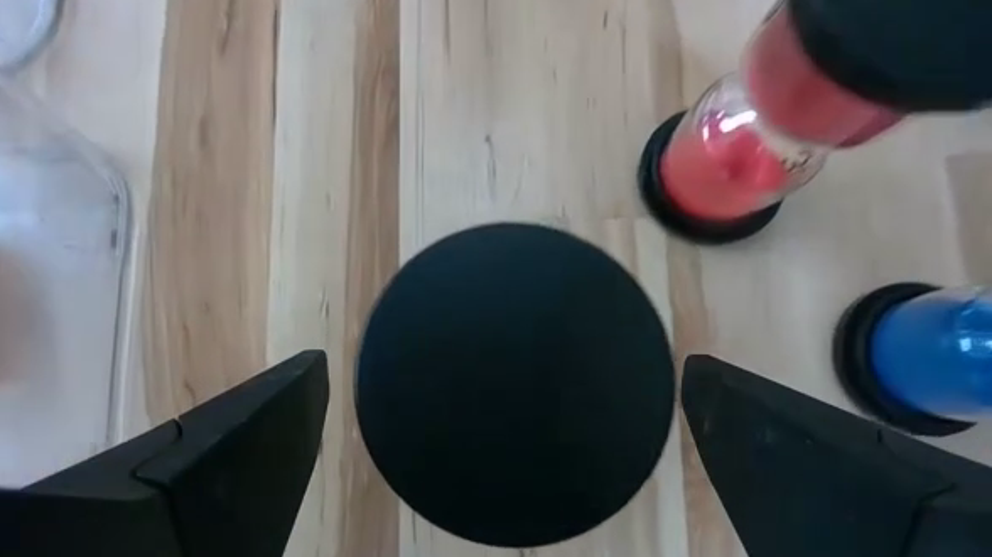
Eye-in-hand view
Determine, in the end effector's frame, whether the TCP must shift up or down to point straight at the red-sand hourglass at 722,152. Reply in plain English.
For pointing at the red-sand hourglass at 722,152, the required vertical shift in gripper coordinates is up.
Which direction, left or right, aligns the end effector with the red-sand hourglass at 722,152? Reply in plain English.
The red-sand hourglass at 722,152 is positioned to the gripper's right.
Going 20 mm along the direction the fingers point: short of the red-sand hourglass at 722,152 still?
Yes
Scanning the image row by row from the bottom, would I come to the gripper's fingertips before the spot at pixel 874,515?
No.
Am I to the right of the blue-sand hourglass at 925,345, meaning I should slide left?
No
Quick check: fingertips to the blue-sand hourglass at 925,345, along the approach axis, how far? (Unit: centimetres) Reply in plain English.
The remaining forward travel before the fingers are even with the blue-sand hourglass at 925,345 is 3.7 cm.
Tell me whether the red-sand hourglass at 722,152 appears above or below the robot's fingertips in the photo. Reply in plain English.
In the photo, the red-sand hourglass at 722,152 is above the robot's fingertips.
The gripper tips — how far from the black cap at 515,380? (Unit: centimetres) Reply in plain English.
Distance from the claw tips to the black cap at 515,380 is estimated at 3.4 cm.
